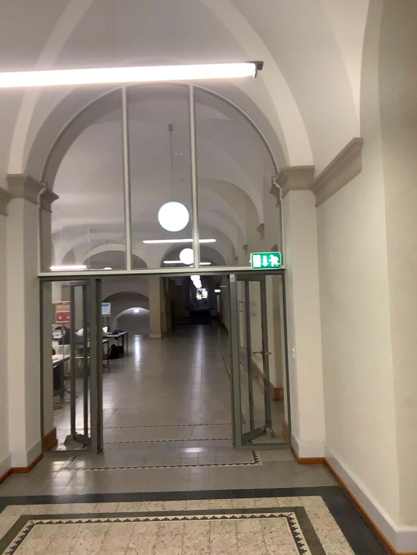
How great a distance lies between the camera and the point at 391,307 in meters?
3.07

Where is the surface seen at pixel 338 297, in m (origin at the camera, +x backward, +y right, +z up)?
(-4.47, 1.27, -0.25)

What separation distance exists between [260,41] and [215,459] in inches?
171

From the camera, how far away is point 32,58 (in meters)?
4.74

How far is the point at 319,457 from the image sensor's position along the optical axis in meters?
4.87

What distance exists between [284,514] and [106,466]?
2005 mm

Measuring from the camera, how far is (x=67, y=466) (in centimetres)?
489

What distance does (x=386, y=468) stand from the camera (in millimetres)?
3236

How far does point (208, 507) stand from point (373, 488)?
54.0 inches

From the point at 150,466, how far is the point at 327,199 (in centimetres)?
336

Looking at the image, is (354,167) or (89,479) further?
(89,479)

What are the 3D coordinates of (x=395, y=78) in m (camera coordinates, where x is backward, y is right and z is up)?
(-3.24, 1.32, 1.36)

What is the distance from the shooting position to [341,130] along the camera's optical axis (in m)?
4.09

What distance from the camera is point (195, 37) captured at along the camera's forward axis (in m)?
4.70

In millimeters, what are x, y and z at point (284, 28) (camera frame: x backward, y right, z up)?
(-4137, 690, 2187)

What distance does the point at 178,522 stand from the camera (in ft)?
12.1

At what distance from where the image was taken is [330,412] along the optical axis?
4930mm

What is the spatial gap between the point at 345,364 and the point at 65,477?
9.79ft

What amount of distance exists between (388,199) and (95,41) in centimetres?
342
